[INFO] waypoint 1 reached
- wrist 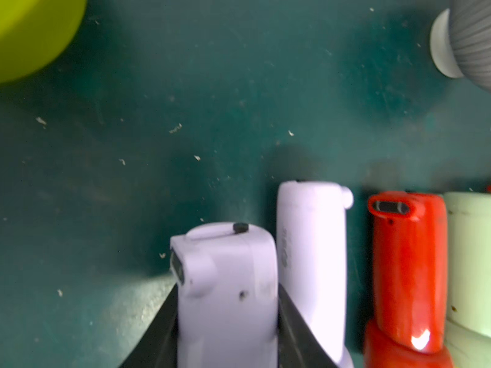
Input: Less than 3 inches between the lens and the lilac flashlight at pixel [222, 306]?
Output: Yep
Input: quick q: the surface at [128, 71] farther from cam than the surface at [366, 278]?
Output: Nope
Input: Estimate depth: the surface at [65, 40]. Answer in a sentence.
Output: The surface at [65, 40] has a depth from the camera of 3.1 inches.
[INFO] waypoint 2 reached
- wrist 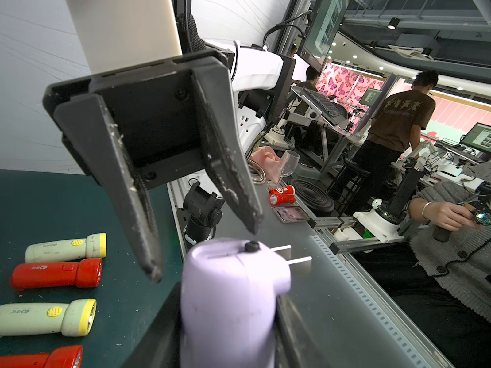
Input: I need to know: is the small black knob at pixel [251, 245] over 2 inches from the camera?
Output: Yep
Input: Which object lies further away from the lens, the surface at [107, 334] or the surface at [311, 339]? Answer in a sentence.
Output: Of the surface at [107, 334] and the surface at [311, 339], the more remote from the camera is the surface at [107, 334].
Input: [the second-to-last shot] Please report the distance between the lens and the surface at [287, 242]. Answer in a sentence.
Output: The z-distance from the camera to the surface at [287, 242] is 4.7 inches.
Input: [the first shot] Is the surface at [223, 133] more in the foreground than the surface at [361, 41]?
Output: Yep
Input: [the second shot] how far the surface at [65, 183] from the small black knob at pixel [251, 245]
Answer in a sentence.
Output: The surface at [65, 183] and the small black knob at pixel [251, 245] sit about 25.1 inches from each other.
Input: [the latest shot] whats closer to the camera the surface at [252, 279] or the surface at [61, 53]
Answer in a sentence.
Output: Checking the surface at [252, 279] against the surface at [61, 53], the one with less depth is the surface at [252, 279].
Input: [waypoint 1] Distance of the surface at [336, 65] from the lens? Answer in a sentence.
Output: The depth of the surface at [336, 65] is 5.7 inches.
